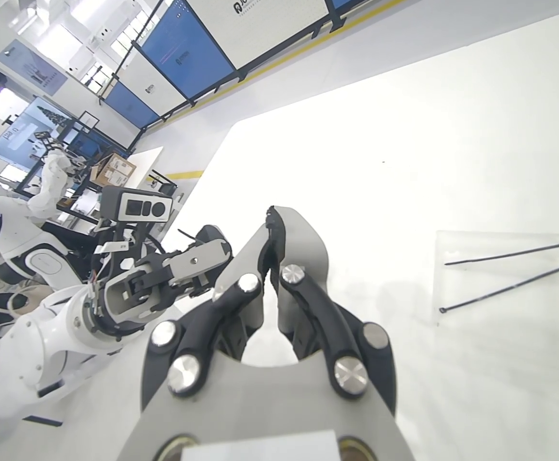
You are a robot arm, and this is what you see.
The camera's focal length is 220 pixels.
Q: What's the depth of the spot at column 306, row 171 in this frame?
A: approximately 0.42m
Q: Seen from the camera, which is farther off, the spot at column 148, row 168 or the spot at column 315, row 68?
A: the spot at column 315, row 68
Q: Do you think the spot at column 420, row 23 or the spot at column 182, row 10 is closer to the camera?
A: the spot at column 420, row 23
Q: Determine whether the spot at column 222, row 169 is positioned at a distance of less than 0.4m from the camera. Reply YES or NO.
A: NO
